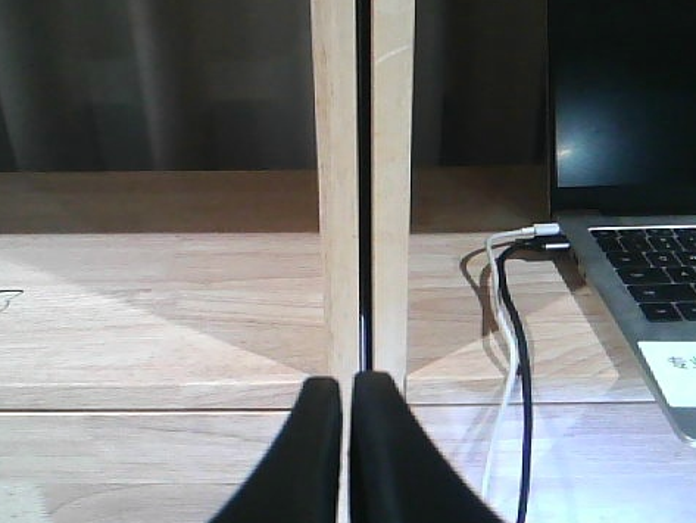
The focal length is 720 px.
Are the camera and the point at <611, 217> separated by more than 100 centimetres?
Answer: Nope.
